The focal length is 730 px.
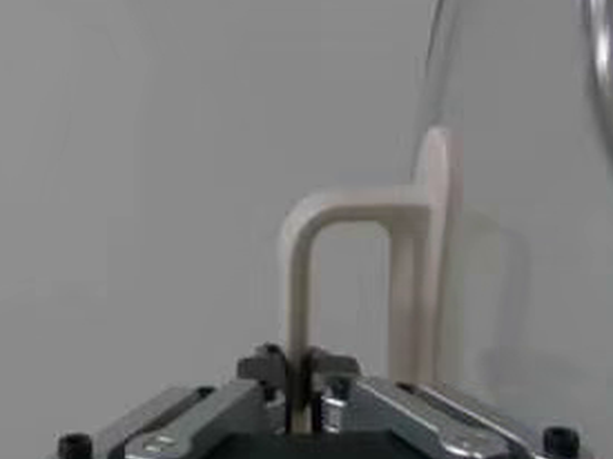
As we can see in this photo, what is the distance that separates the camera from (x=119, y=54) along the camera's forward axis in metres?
0.552

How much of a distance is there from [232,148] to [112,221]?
11.5cm

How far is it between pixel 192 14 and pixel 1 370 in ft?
1.107

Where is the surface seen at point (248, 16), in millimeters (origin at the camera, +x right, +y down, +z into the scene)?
(-45, -161, 547)

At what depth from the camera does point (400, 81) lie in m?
0.557

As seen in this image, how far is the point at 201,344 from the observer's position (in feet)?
1.981

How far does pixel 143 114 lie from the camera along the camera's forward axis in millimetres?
563

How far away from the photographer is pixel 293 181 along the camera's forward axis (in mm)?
575

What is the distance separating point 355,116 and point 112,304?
0.815ft

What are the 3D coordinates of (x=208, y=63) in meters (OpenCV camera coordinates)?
(-0.076, -0.128, 0.554)

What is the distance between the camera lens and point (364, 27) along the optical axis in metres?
0.549

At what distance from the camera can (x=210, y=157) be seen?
57.1 centimetres

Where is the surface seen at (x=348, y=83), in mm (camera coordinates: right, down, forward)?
(31, -112, 558)

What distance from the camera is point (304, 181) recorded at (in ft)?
1.882

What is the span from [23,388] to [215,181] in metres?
0.244

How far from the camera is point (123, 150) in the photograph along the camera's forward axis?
1.866ft
